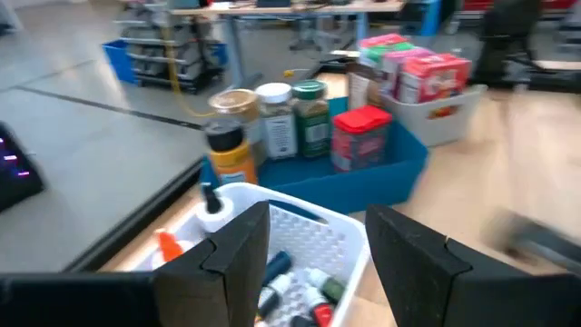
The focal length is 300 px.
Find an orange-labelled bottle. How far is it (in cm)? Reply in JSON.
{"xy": [231, 155], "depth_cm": 32.2}
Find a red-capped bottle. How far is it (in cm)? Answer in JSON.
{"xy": [320, 308], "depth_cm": 24.1}
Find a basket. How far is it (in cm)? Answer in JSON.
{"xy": [321, 236], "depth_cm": 25.5}
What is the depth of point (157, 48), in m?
2.889
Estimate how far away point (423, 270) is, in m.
0.068
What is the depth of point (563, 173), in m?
0.370
